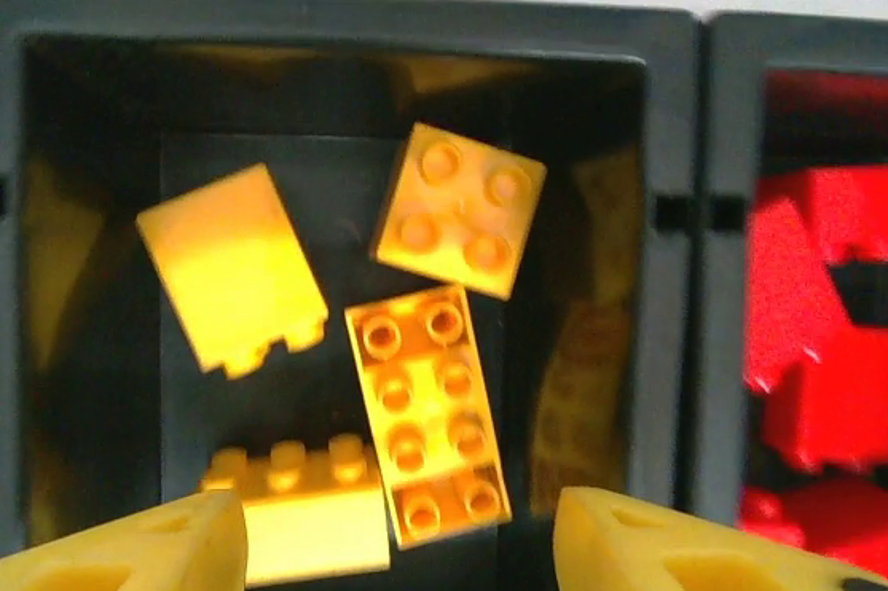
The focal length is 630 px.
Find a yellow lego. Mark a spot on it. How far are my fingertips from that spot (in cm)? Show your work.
Where the fingertips would meet: pixel (400, 522), depth ≈ 9.4 cm
Yellow lego: pixel (223, 249), depth ≈ 14.2 cm
Ahead = object depth - fingertip depth = 14.2 - 9.4 = 4.8 cm
Right of the fingertips ≈ -3.9 cm
Down from the fingertips ≈ -4.4 cm
Total distance = √(ahead² + right² + down²) = √(4.8² + (-3.9)² + (-4.4)²) = 7.6 cm
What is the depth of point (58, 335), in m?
0.111
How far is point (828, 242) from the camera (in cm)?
15.5
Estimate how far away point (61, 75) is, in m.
0.112
